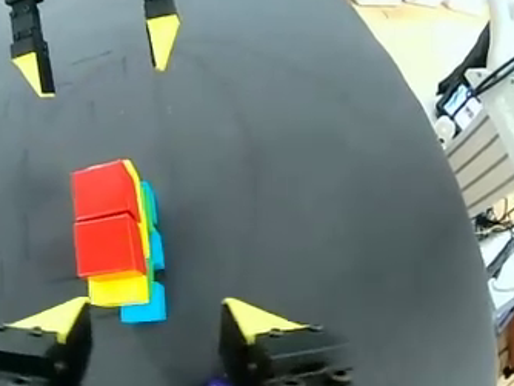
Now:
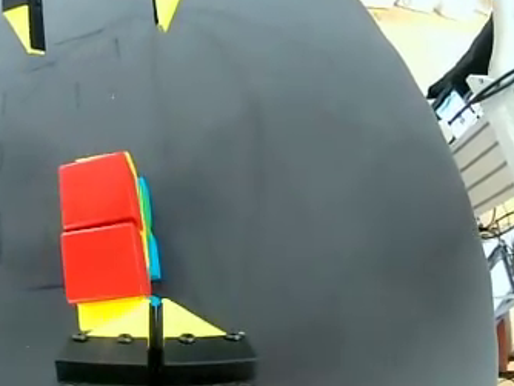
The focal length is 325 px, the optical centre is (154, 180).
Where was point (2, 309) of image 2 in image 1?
[28, 301]
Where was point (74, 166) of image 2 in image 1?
[85, 172]
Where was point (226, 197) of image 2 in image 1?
[224, 199]
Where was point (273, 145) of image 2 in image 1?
[266, 151]
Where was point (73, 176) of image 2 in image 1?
[83, 180]
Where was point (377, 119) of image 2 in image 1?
[366, 122]
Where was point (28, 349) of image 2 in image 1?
hidden
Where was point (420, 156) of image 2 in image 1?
[409, 155]
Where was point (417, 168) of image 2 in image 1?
[406, 166]
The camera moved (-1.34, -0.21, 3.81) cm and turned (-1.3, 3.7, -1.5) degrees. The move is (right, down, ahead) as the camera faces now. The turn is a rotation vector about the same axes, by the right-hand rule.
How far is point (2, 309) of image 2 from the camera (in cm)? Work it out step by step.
Match in image 1: (28, 301)
Lens distortion: too large to triangulate
Estimated depth ≈ 23.2 cm
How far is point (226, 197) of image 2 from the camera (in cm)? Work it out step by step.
Match in image 1: (224, 199)
Lens distortion: small
Corrected for the turn = (224, 199) rotated by (1.3, -3.7, 1.5) degrees = (202, 193)
Shift in x = 202 - 226 = -24 px
Pixels from centre = 202 - 154 = 48 px
Depth = (focal length · move right - pixels from centre · move ahead) / shift = (325 · (-1.34) - 48 · 3.81) / (-24) = (-435.5 - 182.88) / (-24) = -618.38 / (-24) = 25.8 cm
